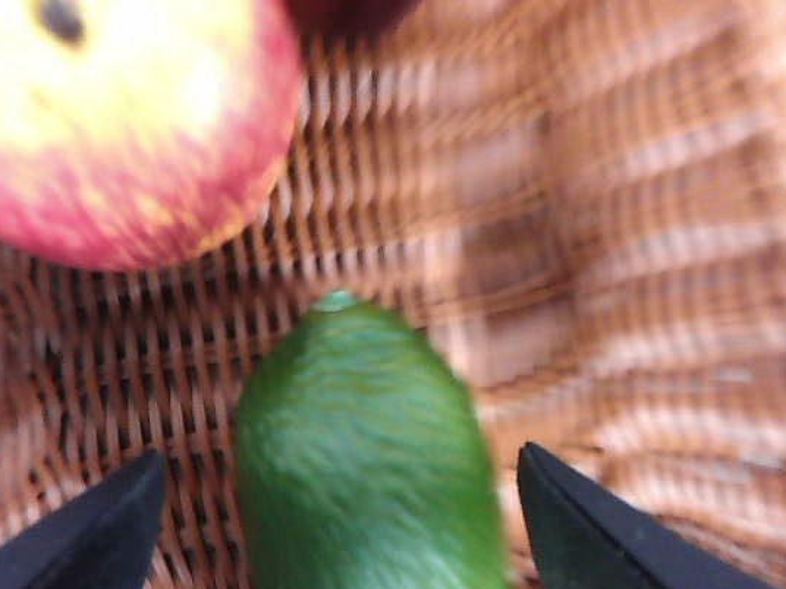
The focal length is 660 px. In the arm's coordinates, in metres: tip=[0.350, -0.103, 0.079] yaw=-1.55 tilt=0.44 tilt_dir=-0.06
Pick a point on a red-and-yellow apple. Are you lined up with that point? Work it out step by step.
Red-and-yellow apple: at (71, 100)
Spot straight below the gripper: (349, 465)
Gap right in the picture: about -0.043 m
Gap up in the picture: about 0.060 m
Picture right, in the arm's axes = (cos(yaw), sin(yaw)) = (cos(-1.55), sin(-1.55)) = (0.021, -1.000)
Picture up, in the arm's axes = (-sin(yaw), cos(yaw)) = (1.000, 0.021)
Move = gap right * picture right + gap up * picture up = -0.043 * (0.021, -1.000) + 0.060 * (1.000, 0.021) = (0.059, 0.044) m
Target = tip + move = (0.350, -0.103) + (0.059, 0.044) = (0.409, -0.059) m
Length of the move = sqrt(0.059^2 + 0.044^2) = 0.074 m
Lined up (within 0.02 m)? 0.074 >= 0.02, so no
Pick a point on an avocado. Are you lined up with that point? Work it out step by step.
Avocado: at (370, 488)
Spot straight below the gripper: (349, 465)
Gap right in the picture: about 0.004 m
Gap up in the picture: about -0.003 m
Picture right, in the arm's axes = (cos(yaw), sin(yaw)) = (cos(-1.55), sin(-1.55)) = (0.021, -1.000)
Picture up, in the arm's axes = (-sin(yaw), cos(yaw)) = (1.000, 0.021)
Move = gap right * picture right + gap up * picture up = 0.004 * (0.021, -1.000) + (-0.003) * (1.000, 0.021) = (-0.003, -0.004) m
Target = tip + move = (0.350, -0.103) + (-0.003, -0.004) = (0.347, -0.107) m
Length of the move = sqrt((-0.003)^2 + (-0.004)^2) = 0.005 m
Lined up (within 0.02 m)? 0.005 < 0.02, so yes
